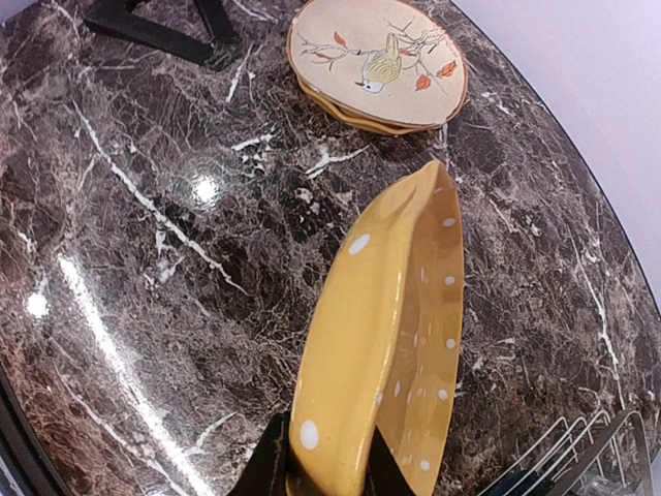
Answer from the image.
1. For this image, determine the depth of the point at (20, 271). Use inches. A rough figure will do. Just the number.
10
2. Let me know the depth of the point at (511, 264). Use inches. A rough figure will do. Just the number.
13
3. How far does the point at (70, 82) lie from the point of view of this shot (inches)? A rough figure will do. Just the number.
12
